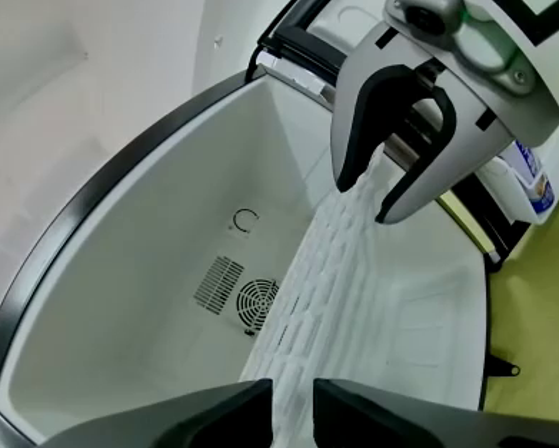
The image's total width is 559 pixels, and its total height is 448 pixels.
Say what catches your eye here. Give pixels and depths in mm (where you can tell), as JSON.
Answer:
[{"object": "fan vent", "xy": [256, 304], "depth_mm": 316}, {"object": "shelf", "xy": [323, 294]}]

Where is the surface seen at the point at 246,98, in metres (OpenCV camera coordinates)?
(-0.036, -0.138, 0.230)

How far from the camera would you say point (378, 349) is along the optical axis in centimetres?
32.4

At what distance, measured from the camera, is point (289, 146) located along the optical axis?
302 millimetres

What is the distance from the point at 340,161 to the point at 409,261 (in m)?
0.287

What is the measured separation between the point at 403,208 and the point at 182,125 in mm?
178

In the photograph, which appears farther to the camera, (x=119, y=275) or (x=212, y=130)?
(x=212, y=130)

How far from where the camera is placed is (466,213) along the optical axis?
26.0cm

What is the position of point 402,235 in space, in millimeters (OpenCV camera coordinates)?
(195, 12, 315)

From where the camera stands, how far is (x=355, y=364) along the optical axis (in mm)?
306

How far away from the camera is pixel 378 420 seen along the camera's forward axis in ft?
0.133

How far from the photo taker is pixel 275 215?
1.337 ft

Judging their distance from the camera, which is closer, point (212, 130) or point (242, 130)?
point (212, 130)

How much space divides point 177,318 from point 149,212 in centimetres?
18.3

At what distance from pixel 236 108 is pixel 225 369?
12.90 inches

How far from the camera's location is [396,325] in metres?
0.340

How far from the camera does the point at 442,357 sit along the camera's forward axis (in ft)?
0.728

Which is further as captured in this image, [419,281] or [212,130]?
[419,281]
